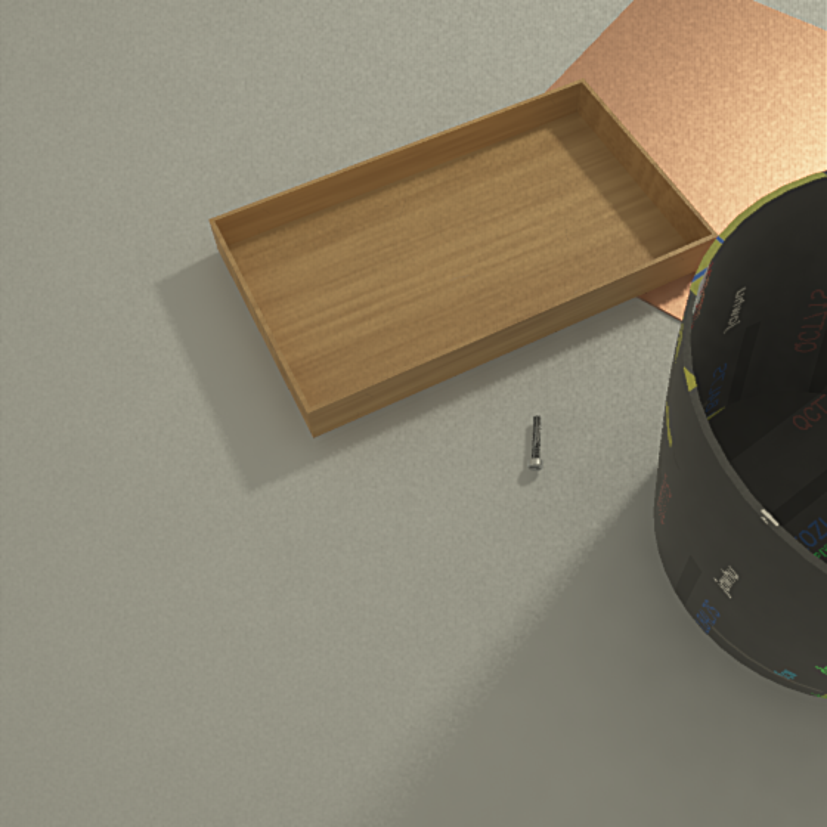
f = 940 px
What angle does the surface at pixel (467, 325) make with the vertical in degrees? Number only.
90
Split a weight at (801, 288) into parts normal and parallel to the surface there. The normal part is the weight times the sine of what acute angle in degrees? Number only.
8
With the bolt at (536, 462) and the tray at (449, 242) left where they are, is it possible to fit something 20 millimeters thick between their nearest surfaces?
Yes
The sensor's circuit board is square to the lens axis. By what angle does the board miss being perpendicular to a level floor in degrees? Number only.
60
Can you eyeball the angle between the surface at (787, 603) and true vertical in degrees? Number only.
6
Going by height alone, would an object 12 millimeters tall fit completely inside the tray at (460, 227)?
Yes
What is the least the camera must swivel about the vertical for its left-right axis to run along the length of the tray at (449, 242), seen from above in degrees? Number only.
26
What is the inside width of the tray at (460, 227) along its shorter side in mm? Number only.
129
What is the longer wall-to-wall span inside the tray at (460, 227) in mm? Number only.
228
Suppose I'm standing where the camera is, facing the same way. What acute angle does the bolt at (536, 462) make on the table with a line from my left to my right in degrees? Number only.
84
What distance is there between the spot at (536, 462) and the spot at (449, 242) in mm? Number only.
143
